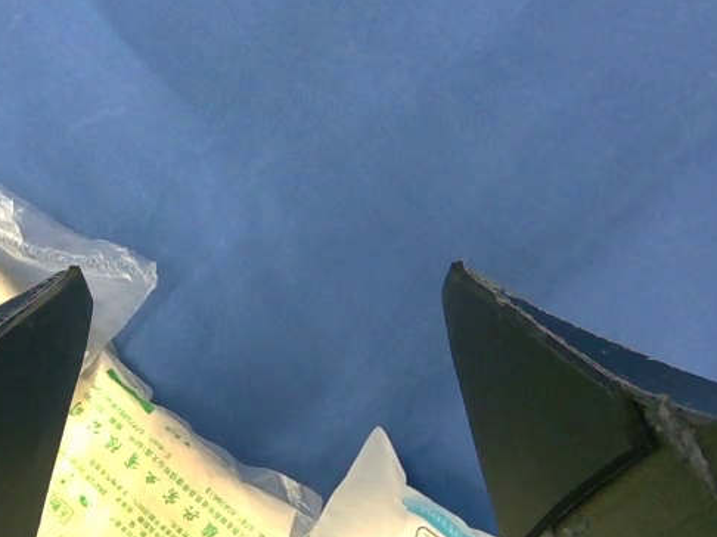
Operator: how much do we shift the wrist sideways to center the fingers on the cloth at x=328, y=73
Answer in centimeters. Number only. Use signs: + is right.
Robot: 2.1
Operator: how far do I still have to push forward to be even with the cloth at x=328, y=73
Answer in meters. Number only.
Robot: 0.096
